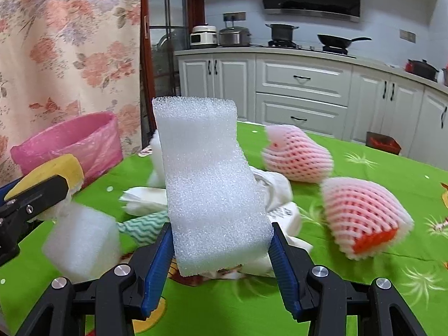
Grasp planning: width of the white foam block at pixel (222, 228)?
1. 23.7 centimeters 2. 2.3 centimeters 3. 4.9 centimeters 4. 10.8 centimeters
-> 3
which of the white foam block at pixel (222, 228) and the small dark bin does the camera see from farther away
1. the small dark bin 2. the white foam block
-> 1
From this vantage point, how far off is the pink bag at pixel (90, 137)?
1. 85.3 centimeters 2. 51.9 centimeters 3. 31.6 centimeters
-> 3
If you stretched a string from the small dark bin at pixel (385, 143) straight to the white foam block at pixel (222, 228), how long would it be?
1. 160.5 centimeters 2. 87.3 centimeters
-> 1
